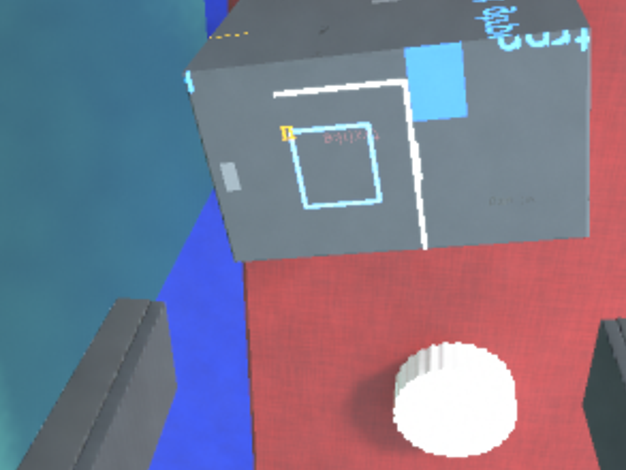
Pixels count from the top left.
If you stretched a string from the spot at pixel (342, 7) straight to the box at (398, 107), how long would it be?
0.041 metres
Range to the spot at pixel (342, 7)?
0.193 metres
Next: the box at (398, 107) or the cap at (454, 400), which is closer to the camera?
the box
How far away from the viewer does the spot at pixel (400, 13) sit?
0.181 metres
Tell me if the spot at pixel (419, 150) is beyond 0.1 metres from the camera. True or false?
true
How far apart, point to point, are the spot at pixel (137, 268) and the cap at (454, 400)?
0.705 metres
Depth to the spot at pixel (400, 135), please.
0.170 metres
